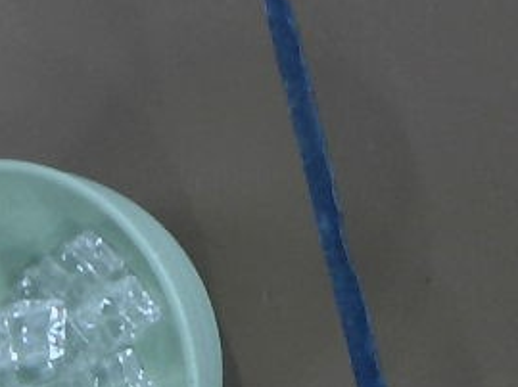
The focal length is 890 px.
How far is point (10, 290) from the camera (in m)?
0.320
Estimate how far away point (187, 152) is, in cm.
31.7
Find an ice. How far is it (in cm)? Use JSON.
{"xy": [23, 330], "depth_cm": 31.5}
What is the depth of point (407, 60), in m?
0.296
